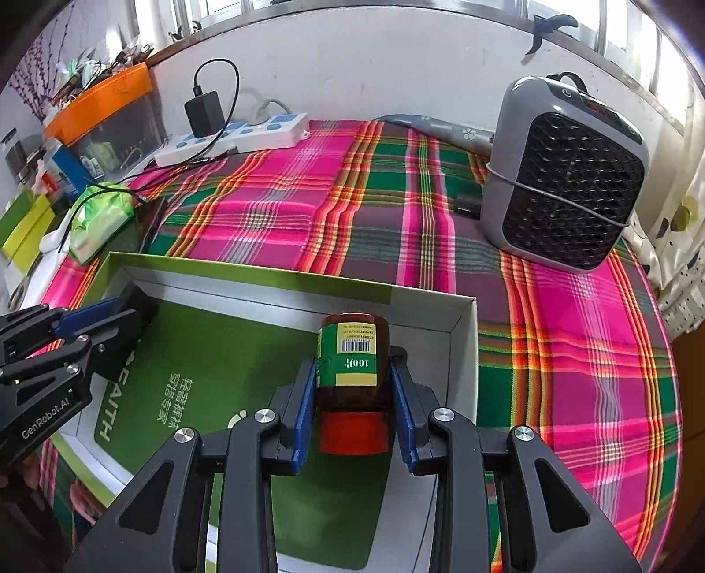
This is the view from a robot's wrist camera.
Question: What's the distance to the brown bottle near x=353, y=375 from the camera position?
Answer: Estimated at 96mm.

Question: What is the distance between the camera and pixel x=480, y=192?
Answer: Depth: 225mm.

Question: i need the depth for pixel x=445, y=285
Answer: Around 166mm.

Question: Compute the depth of pixel x=519, y=119 in camera coordinates.
Answer: Looks like 106mm.

